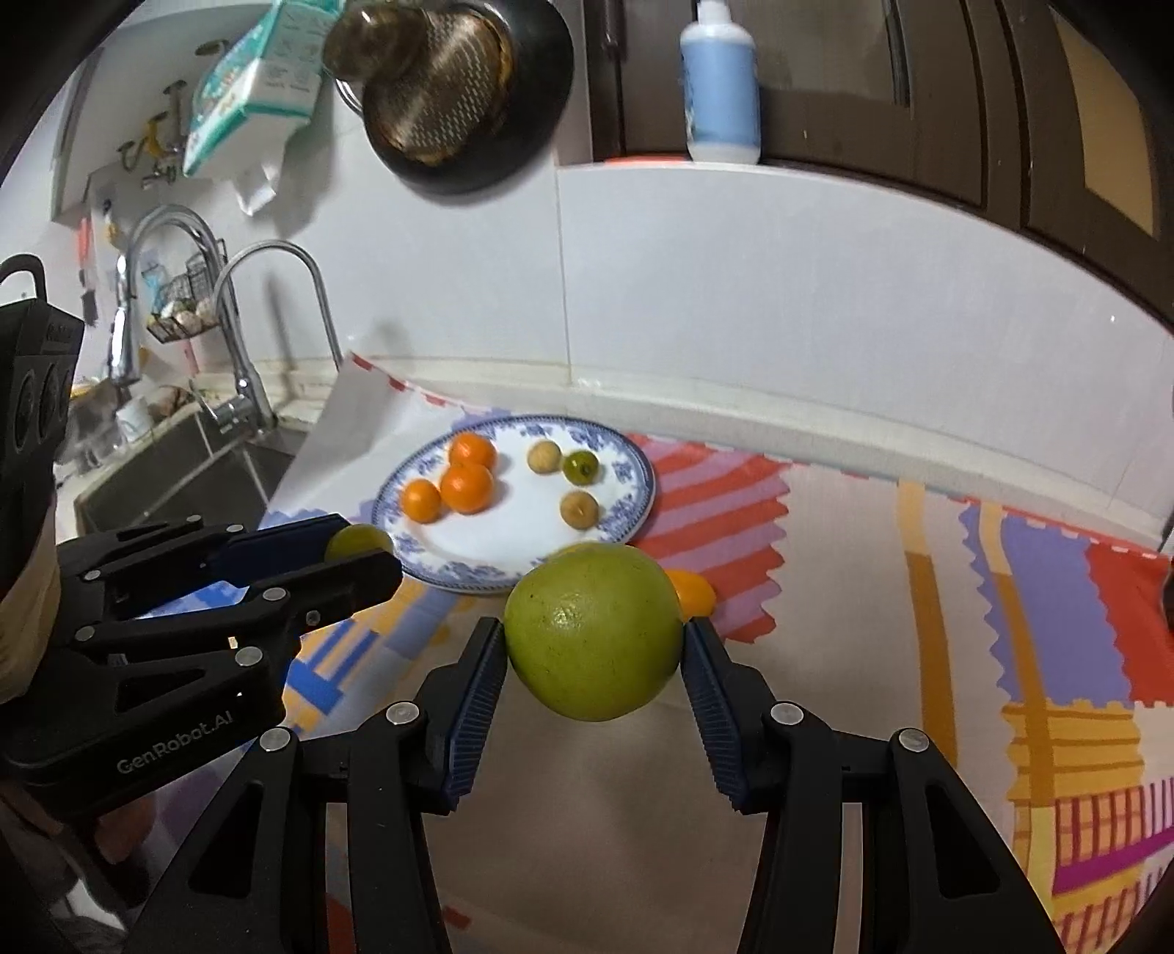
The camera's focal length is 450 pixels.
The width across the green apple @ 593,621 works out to 4.4 cm.
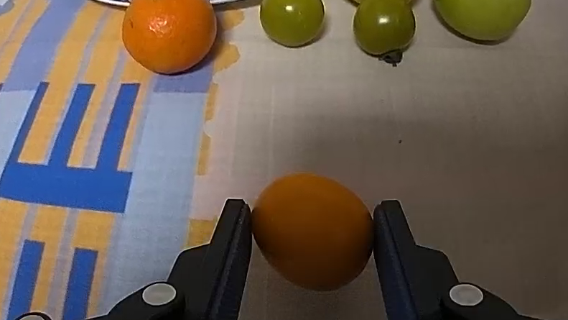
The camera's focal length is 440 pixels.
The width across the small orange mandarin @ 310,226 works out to 3.3 cm.
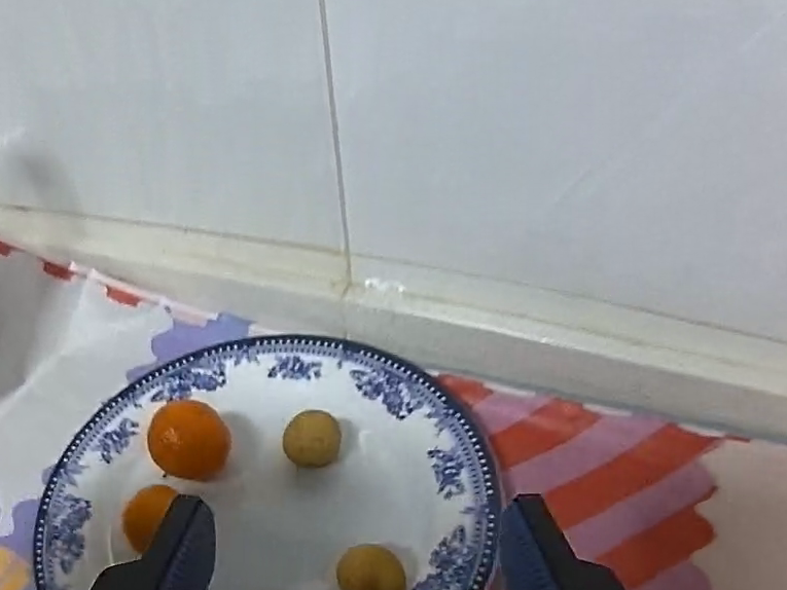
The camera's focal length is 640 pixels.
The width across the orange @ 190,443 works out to 3.9 cm.
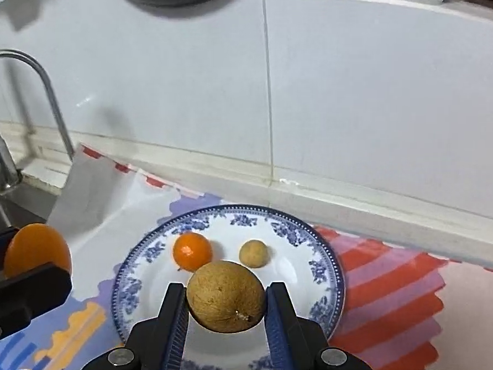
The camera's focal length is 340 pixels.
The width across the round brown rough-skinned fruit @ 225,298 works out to 2.6 cm.
